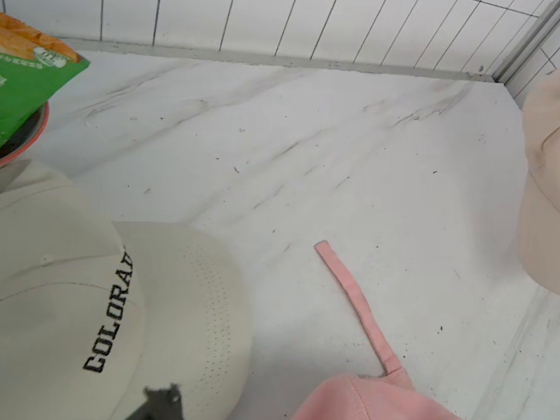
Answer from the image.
Depth of pixel column 285, row 194 from the viewer, in millimetres? Leave out the unit.
Answer: 471
Depth of pixel column 348, row 273 from the viewer, in millimetres? Leave out the unit.
Answer: 443
Depth of pixel column 286, row 21 from the viewer, in millimetres? Leave out the unit.
Answer: 572
Depth of pixel column 375, row 104 from the viewer, in millimetres? Leave out the unit.
Answer: 604
Depth of pixel column 250, row 174 from the viewer, in millimetres? Leave out the unit.
Answer: 470
Depth of pixel column 360, row 131 from the viewer, in millimetres? Leave out the unit.
Answer: 562
